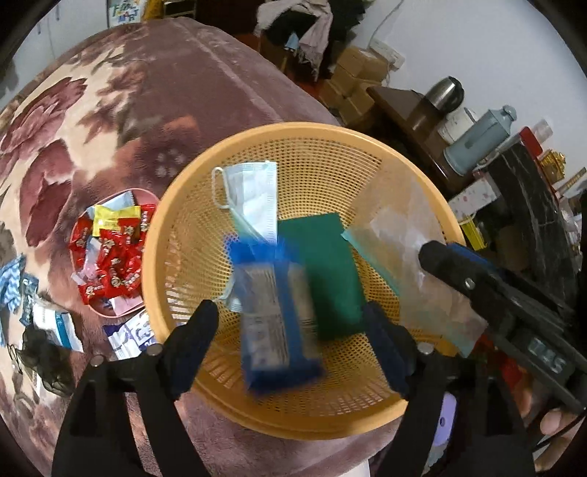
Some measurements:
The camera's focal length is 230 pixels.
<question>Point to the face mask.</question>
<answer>(x=252, y=197)</answer>
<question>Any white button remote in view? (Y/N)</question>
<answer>N</answer>
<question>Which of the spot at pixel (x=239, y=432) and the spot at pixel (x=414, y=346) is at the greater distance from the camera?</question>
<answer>The spot at pixel (x=239, y=432) is the farther one.</answer>
